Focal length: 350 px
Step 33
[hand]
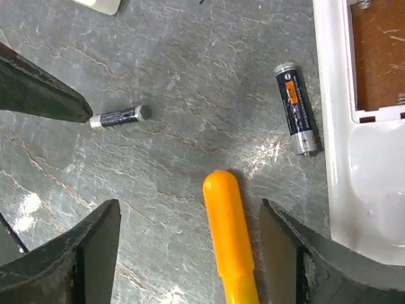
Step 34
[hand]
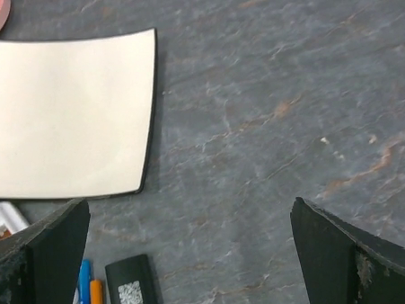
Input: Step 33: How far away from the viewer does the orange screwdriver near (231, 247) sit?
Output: I'd estimate 16.8 cm.
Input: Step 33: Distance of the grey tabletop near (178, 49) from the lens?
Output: The camera is 19.9 cm from the grey tabletop near (178, 49).
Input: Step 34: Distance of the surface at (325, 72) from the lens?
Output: Maybe 40.2 cm.
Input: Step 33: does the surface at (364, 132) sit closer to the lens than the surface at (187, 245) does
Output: Yes.
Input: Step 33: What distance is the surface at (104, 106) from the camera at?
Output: It's 22.8 cm away.
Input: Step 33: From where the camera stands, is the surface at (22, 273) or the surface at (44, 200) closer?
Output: The surface at (22, 273) is closest.
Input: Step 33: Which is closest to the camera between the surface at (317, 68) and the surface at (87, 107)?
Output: the surface at (87, 107)
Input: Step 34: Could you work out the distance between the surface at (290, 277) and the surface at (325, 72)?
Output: About 23.1 cm.
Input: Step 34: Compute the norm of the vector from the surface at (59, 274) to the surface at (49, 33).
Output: About 44.3 cm apart.
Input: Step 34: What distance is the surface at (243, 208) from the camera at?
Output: Maybe 33.6 cm.
